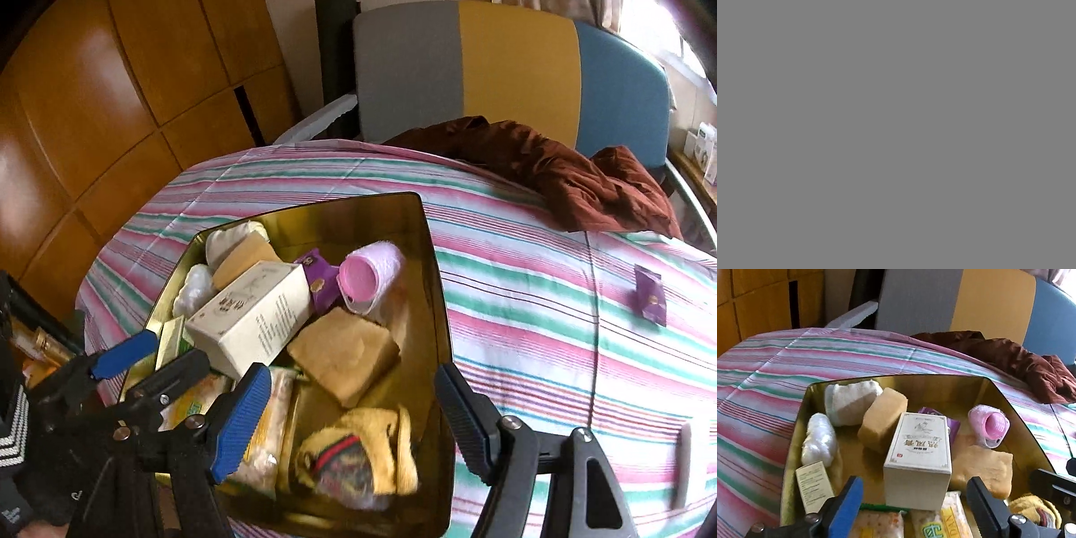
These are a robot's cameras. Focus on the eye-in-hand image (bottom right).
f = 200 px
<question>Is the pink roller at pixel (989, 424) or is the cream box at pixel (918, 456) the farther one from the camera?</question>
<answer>It's the pink roller.</answer>
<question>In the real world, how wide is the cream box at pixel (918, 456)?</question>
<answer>Somewhere near 2.0 inches.</answer>
